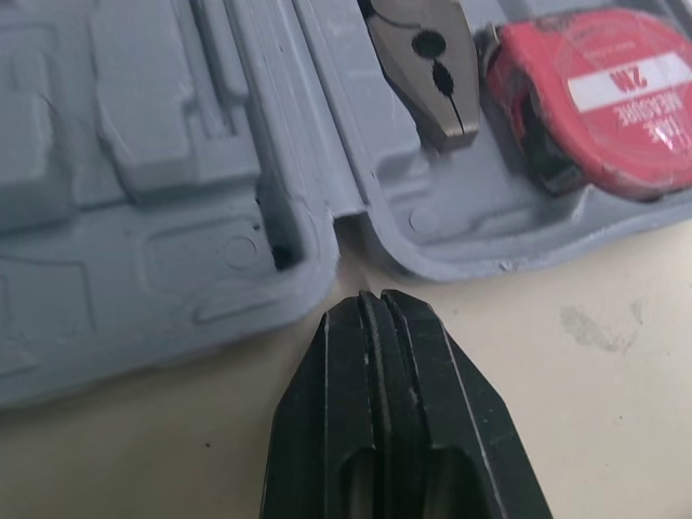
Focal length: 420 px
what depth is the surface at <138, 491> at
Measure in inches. 3.3 inches
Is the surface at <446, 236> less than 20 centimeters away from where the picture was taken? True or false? true
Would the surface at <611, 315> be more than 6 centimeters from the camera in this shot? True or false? true
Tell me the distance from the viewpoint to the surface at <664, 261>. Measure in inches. 4.8 inches
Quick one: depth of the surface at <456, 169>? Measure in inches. 4.4 inches
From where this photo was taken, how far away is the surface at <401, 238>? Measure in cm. 9.0 centimeters
